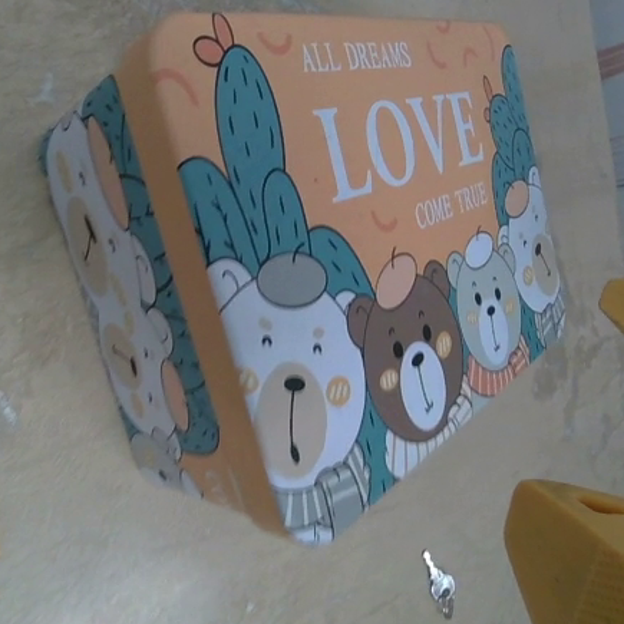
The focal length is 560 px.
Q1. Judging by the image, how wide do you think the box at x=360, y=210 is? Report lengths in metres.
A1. 0.128 metres

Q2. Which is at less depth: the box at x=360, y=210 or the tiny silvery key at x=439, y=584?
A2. The box

